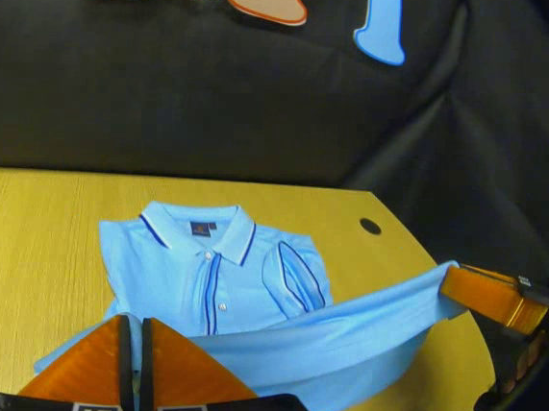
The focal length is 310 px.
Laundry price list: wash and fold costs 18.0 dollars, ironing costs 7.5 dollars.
Need depth of the spot at <283, 110> from the camera.
50.0 centimetres.

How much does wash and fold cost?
18.0 dollars

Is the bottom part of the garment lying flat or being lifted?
Part of it is lifted and stretched up toward the gripper on the right.

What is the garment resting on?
The garment is lying on a yellow wood-grain table.

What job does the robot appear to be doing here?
It seems to be folding a piece of clothing.

